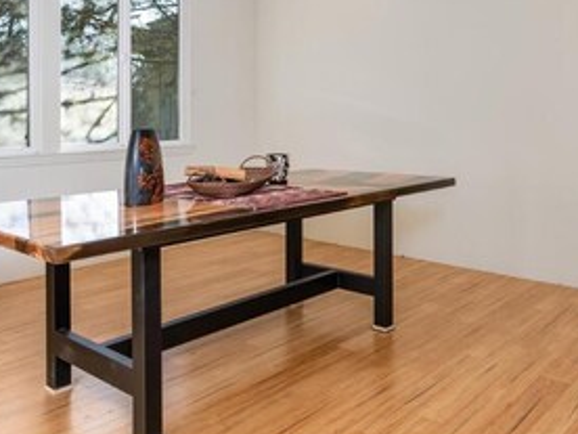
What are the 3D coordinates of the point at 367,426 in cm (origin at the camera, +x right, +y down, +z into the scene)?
(30, 77, 246)

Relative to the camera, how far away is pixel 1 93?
430 centimetres

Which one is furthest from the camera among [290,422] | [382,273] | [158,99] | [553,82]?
[158,99]

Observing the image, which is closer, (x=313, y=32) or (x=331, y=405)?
(x=331, y=405)

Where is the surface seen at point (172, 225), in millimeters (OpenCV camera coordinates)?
(-384, 18, 2099)

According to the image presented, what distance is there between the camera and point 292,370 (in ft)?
9.69

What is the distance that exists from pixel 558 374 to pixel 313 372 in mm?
1099

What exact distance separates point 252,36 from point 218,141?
43.2 inches

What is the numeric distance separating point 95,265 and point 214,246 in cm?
104

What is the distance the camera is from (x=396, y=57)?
16.0 feet

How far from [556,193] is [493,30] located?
1.23 meters

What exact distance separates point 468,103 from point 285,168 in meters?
1.99

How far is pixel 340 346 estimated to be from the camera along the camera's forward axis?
3218 mm

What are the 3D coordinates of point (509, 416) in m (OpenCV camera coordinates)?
(0.86, 0.76, 2.51)

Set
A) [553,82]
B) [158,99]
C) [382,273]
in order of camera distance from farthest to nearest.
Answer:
[158,99]
[553,82]
[382,273]

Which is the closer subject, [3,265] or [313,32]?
[3,265]

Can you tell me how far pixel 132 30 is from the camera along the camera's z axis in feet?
16.4

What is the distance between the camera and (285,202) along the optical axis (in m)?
2.59

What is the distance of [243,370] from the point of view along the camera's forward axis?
2.96 metres

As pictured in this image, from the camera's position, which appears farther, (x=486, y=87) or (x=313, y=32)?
(x=313, y=32)

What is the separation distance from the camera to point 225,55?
18.7 ft

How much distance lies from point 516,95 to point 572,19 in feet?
2.03

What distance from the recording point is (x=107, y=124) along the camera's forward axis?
16.3 feet
